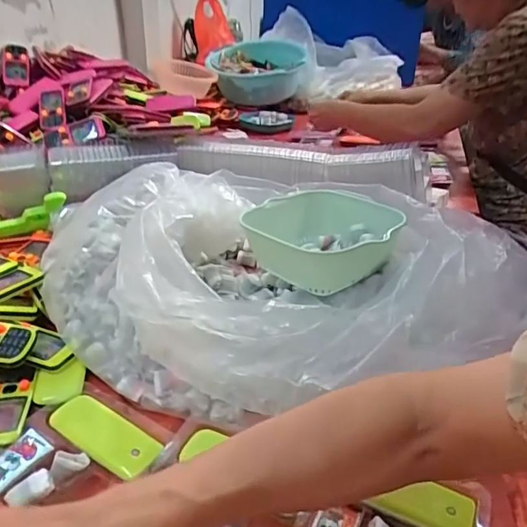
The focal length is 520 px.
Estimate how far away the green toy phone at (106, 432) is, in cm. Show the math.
Edges: (61, 405), (148, 466)
Physical size across the view ≈ 9.2 cm
Apparent size = sqrt((148 - 61)^2 + (466 - 405)^2) = 106 px
Depth = focal length * physical size / apparent size = 520 * 9.2 / 106 = 45.1 cm
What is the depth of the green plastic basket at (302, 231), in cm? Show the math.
Edges: (240, 221), (406, 221)
Physical size across the view ≈ 19.5 cm
Apparent size = 406 - 240 = 166 px
Depth = focal length * physical size / apparent size = 520 * 19.5 / 166 = 61.1 cm
